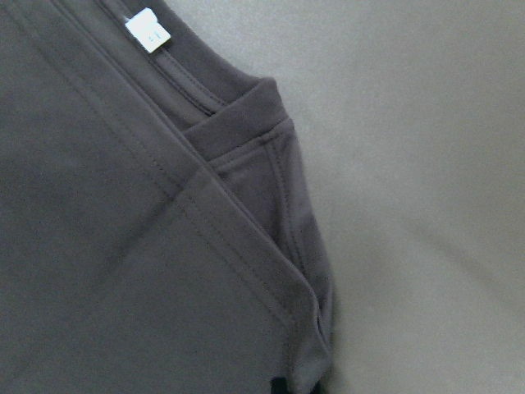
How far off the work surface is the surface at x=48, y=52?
0.0 centimetres
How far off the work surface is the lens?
16.0 centimetres
